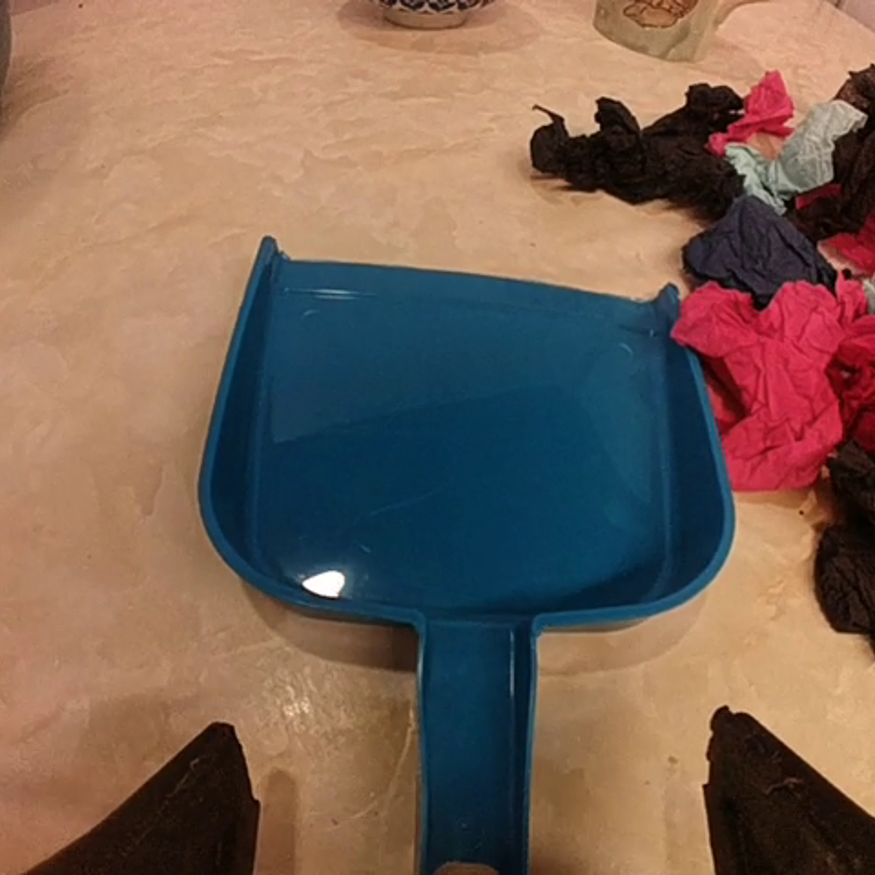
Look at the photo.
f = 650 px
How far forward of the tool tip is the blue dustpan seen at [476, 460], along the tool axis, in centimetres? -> 7.7 centimetres
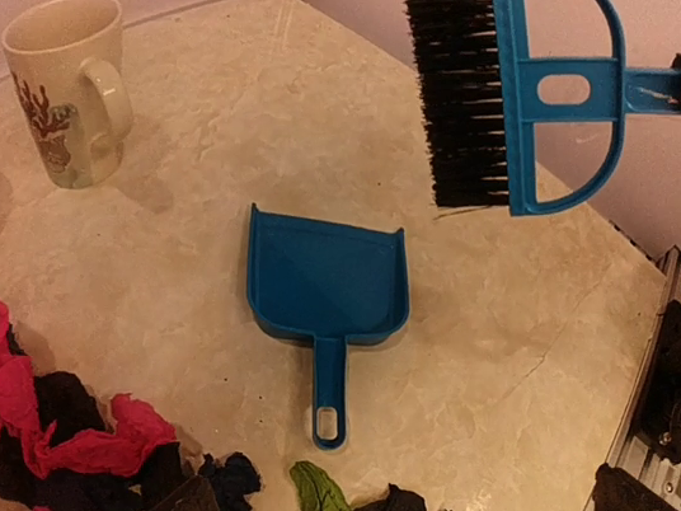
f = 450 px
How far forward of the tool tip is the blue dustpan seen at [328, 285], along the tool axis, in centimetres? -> 23.3 centimetres
